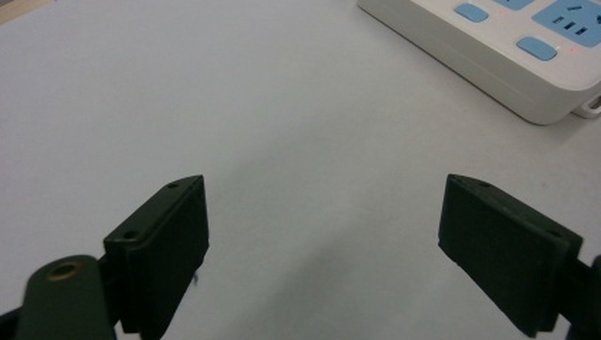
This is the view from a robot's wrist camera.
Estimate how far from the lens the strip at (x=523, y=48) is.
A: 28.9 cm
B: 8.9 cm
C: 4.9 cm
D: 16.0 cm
D

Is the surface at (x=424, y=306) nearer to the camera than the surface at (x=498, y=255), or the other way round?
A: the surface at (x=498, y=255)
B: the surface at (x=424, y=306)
A

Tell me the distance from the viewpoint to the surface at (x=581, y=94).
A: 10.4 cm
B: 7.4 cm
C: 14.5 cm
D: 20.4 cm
C

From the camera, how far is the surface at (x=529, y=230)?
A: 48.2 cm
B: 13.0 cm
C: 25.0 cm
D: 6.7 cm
D

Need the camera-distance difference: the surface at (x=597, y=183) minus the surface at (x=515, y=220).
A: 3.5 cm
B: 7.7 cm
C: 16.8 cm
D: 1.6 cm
B

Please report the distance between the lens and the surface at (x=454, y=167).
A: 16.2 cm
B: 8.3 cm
A

